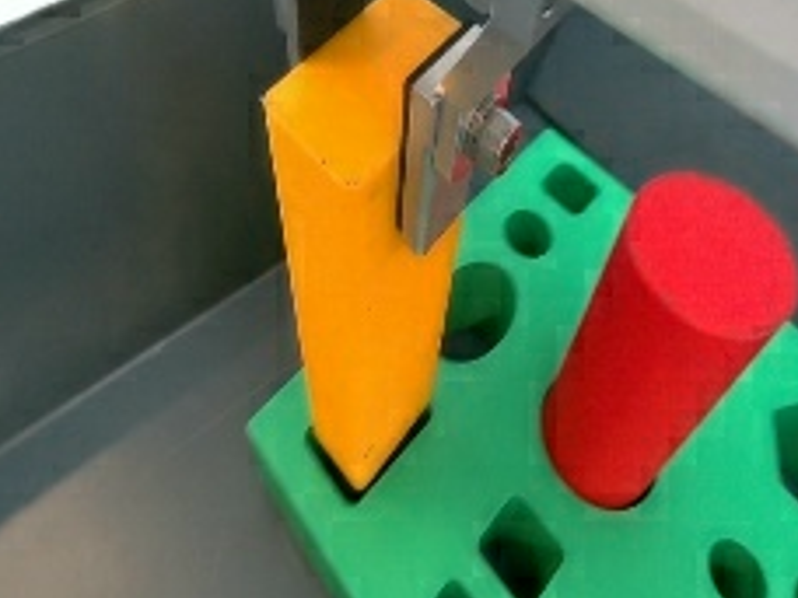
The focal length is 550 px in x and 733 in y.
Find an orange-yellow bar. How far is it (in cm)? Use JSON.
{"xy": [372, 312], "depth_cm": 16.2}
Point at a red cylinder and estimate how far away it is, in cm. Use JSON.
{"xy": [698, 278], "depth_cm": 16.1}
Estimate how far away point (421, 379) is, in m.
0.23
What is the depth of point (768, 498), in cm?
23.2
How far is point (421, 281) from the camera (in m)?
0.18
